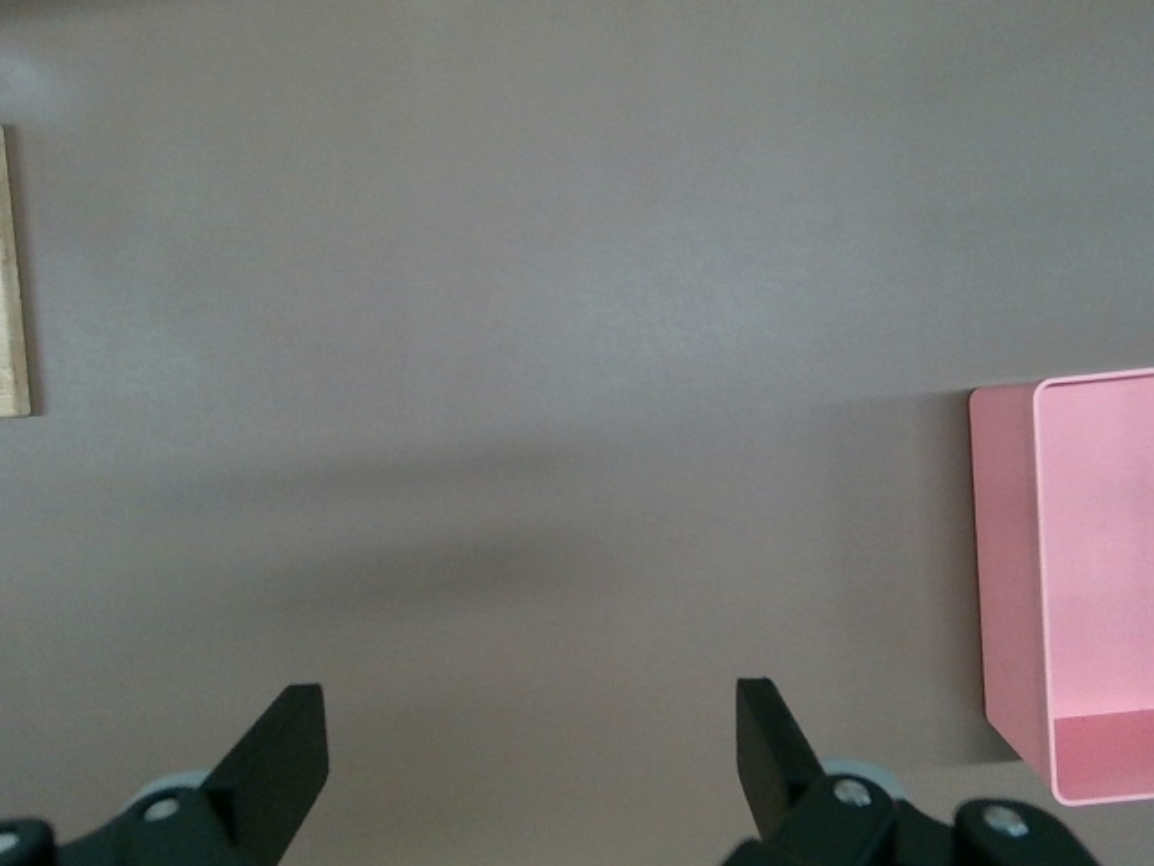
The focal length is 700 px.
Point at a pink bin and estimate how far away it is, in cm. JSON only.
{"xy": [1064, 446], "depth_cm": 58.9}
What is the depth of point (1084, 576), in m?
0.598
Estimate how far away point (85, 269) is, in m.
0.581
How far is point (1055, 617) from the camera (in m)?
0.600
